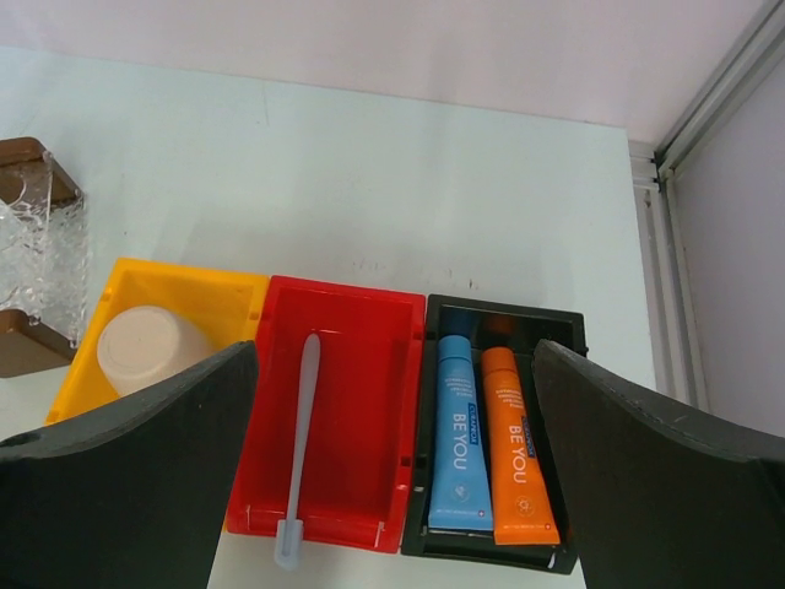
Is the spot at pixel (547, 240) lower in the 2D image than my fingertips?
No

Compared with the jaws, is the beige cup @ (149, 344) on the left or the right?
Left

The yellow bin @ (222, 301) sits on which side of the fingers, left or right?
Left

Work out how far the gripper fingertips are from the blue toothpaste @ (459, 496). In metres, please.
Roughly 0.227m

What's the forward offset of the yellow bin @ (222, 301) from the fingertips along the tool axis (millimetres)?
Roughly 162mm

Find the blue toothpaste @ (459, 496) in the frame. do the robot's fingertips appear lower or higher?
Higher

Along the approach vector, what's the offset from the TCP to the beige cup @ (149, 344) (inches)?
Roughly 3.6in

